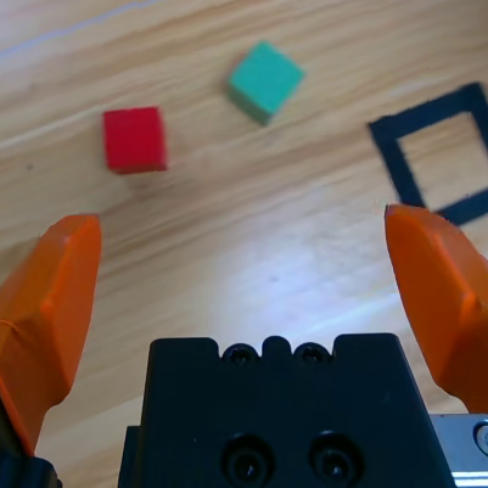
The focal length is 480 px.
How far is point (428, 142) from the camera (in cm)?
37.9
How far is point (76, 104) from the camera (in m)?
0.370
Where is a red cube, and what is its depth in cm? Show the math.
Location: (135, 150)
Edge pixels: (131, 108), (137, 171)
Size in the image = √((137 - 131)² + (171 - 108)²) = 63 px
Actual size ≈ 4.4 cm
Depth = focal length · actual size / size in the image = 480 · 4.4 / 63 = 33.5 cm
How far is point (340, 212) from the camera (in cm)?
37.2
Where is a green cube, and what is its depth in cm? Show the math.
Location: (268, 77)
Edge pixels: (241, 63), (285, 100)
Size in the image = √((285 - 241)² + (100 - 63)²) = 57 px
Actual size ≈ 4.0 cm
Depth = focal length · actual size / size in the image = 480 · 4.0 / 57 = 33.7 cm
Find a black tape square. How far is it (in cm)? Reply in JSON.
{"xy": [467, 99], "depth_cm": 38.2}
